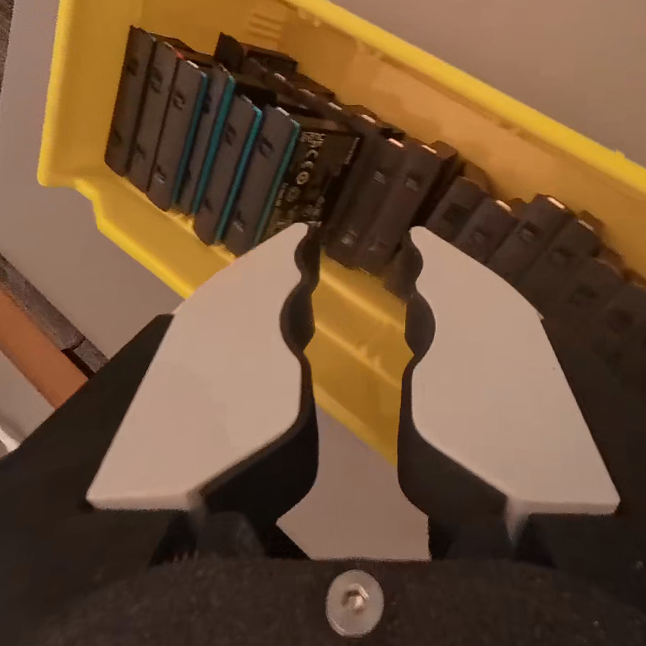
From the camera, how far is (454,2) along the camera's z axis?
0.603 ft

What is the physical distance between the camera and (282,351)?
87mm

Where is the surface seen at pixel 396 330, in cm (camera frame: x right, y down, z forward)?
(3.0, 0.1, 19.0)

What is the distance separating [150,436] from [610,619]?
60mm

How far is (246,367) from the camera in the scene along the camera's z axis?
0.084 metres

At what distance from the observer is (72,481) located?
0.228 ft

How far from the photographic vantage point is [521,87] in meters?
0.183

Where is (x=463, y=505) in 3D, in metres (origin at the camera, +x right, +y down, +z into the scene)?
(0.020, 0.025, 0.070)

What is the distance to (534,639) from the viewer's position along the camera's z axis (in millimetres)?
49

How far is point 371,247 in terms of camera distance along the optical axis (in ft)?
0.646

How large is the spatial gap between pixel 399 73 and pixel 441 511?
0.189 meters

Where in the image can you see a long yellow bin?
(442, 102)

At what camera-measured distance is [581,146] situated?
0.096 metres
